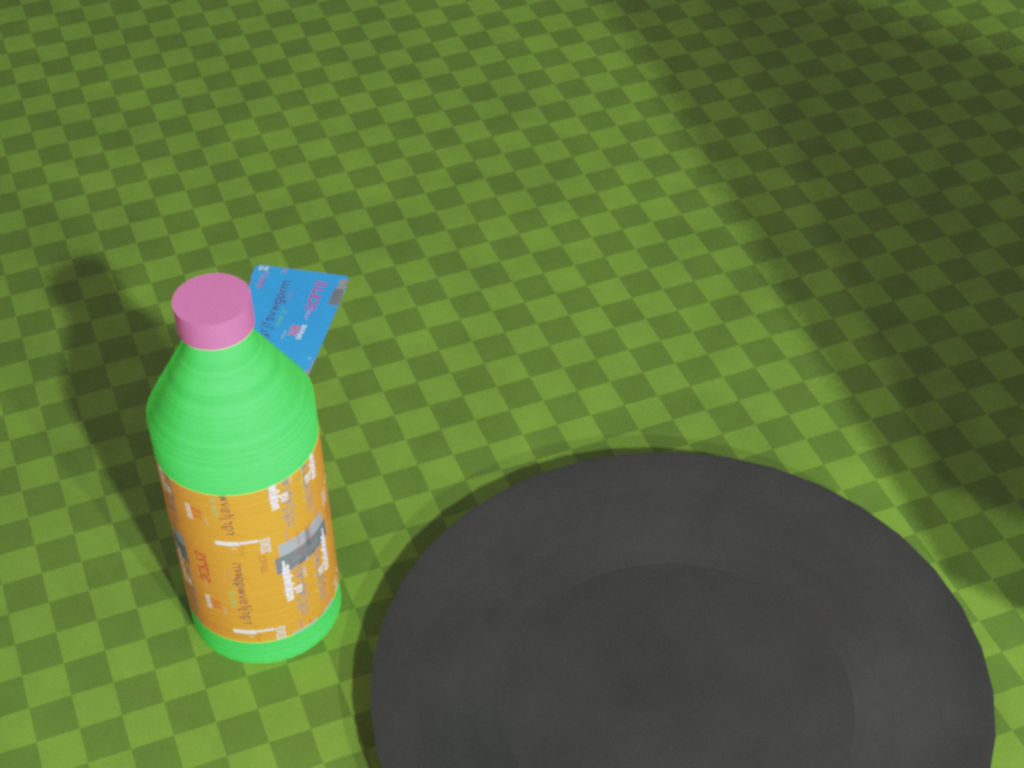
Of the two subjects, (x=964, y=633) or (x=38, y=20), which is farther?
(x=38, y=20)

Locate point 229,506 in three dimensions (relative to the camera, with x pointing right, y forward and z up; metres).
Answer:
(-0.113, 0.688, -0.049)

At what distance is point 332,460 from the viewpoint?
2.783 feet

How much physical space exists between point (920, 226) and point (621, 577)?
1.027ft

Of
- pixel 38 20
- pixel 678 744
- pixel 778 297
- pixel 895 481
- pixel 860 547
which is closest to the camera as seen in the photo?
pixel 678 744

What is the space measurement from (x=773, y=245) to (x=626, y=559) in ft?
0.817

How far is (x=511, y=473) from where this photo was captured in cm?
84.0

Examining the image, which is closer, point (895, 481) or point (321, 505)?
point (321, 505)

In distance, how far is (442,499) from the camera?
82.9 cm

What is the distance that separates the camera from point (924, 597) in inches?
29.89

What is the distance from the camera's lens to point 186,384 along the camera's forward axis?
666mm

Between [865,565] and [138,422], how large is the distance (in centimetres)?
36.6

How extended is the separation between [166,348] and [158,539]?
0.438 feet

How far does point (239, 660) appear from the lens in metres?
0.761

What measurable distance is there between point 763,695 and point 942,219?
13.97 inches

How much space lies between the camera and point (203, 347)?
65.3 cm

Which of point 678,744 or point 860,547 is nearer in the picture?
point 678,744

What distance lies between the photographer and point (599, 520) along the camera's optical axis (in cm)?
80.2

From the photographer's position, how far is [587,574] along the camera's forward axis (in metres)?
0.788

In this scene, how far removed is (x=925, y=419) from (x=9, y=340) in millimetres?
480

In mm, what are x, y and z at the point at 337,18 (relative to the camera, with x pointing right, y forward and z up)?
(-115, 1135, 241)

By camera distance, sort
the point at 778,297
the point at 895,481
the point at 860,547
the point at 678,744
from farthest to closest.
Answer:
the point at 778,297, the point at 895,481, the point at 860,547, the point at 678,744

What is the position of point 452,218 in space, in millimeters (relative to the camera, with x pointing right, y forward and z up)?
(-34, 983, 95)
